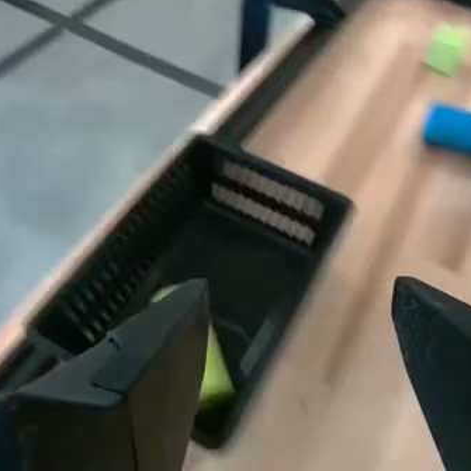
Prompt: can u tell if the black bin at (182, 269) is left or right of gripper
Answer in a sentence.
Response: I'd say left.

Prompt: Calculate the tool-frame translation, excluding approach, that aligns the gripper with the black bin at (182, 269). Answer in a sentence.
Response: It's 2.6 inches left and 2.9 inches down in the gripper's frame.

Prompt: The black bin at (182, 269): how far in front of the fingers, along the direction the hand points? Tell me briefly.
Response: Approx. 6.8 inches.

